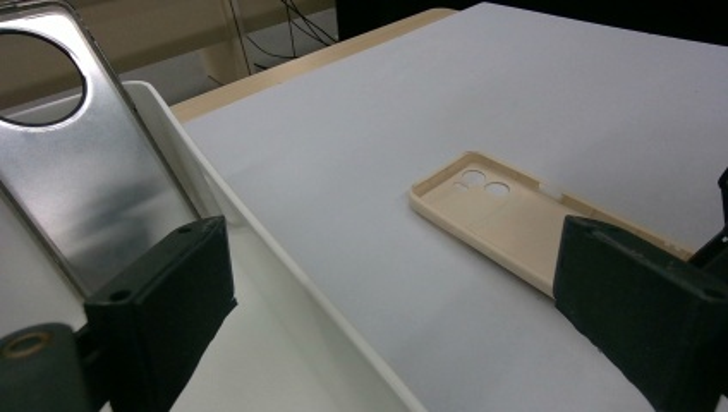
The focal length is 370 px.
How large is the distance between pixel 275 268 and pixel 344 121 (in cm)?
25.5

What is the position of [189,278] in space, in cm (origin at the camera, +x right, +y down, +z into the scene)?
(-3.6, 1.5, 7.7)

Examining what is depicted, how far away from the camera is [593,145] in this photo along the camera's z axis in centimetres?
31.8

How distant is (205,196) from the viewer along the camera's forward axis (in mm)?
244

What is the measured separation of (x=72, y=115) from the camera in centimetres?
21.4

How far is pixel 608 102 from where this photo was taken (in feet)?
1.195

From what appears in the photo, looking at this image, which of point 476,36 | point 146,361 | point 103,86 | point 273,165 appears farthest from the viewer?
point 476,36

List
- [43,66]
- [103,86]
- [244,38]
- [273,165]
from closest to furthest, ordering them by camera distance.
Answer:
[103,86] < [273,165] < [43,66] < [244,38]

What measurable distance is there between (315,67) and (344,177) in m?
0.271

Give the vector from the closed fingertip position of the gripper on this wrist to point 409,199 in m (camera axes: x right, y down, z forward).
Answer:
(0.024, -0.012, 0.164)

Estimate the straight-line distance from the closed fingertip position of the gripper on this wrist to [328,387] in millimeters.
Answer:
105

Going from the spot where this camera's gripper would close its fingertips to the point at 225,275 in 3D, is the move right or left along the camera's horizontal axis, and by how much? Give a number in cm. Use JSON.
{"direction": "left", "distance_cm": 4.4}

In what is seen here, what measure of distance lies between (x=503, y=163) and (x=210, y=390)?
25.2 centimetres

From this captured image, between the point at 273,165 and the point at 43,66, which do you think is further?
the point at 43,66

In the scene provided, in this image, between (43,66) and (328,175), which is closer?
(328,175)

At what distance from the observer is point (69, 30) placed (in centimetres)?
21.2

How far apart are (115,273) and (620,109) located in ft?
1.437

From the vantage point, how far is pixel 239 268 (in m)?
0.236

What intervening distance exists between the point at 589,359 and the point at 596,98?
0.288 metres

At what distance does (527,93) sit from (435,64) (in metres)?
0.119

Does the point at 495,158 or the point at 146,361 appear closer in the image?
the point at 146,361

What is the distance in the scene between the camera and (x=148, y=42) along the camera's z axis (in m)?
1.397

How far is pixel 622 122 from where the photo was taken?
338 mm

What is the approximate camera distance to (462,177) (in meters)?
0.294

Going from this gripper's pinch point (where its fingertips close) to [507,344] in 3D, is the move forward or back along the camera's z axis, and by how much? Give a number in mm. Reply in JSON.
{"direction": "forward", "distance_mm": 81}

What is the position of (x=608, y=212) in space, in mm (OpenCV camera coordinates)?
(170, 4, 257)

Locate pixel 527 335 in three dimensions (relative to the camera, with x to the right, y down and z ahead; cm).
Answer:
(8.7, 6.8, 19.7)
